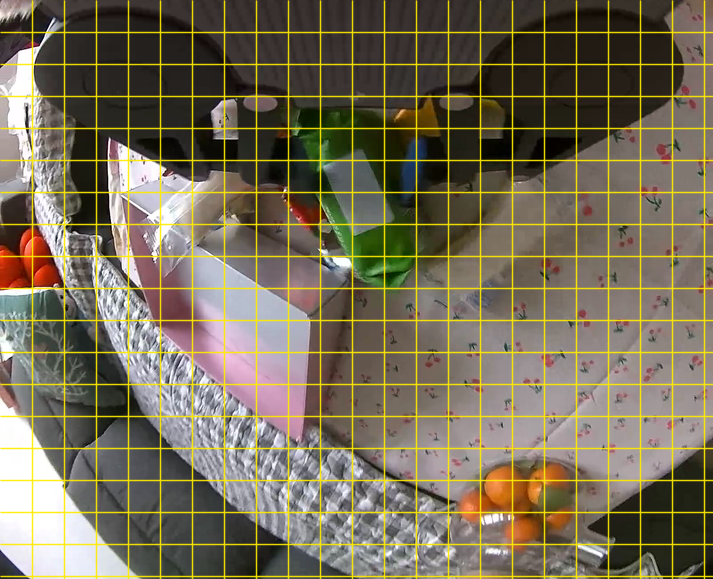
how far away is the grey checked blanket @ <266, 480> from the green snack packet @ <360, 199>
Looks like 15.2 inches.
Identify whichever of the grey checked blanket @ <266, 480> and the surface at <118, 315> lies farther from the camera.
The surface at <118, 315> is deeper.
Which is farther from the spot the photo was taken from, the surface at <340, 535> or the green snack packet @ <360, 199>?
That would be the surface at <340, 535>.
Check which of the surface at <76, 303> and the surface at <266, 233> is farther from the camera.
I think the surface at <76, 303>.
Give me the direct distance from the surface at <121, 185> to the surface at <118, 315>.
About 8.4 inches apart.
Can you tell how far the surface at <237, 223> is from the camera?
Looks like 9.9 inches.
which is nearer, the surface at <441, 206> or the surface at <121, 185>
Looks like the surface at <441, 206>.
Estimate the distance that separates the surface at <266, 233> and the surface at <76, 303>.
Roughly 27.4 inches in a straight line.
